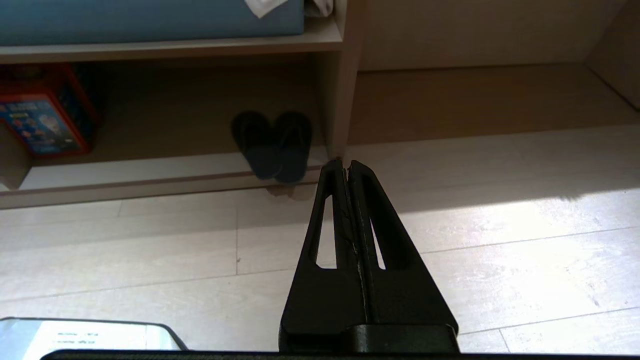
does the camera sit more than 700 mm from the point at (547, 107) yes
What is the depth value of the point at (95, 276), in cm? The depth is 73.8 cm.
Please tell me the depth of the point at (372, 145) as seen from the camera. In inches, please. 40.5 in.
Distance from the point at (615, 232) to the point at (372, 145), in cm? Approximately 70.7 cm.
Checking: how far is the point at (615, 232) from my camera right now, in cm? Around 86.7 cm.
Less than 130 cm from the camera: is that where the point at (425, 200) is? yes
